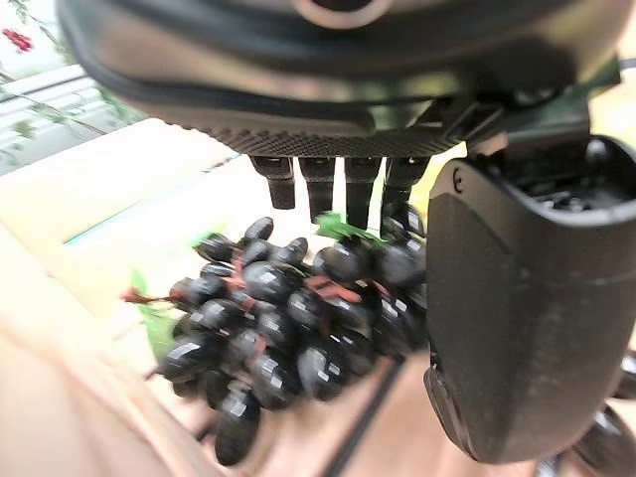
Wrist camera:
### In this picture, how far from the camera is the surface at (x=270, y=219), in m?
0.203 m

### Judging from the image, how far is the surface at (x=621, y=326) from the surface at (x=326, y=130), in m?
0.066 m

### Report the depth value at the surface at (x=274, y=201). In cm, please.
14.3 cm

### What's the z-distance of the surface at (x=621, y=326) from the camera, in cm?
5.3 cm

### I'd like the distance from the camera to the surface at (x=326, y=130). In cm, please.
6.2 cm

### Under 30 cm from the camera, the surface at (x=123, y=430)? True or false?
True

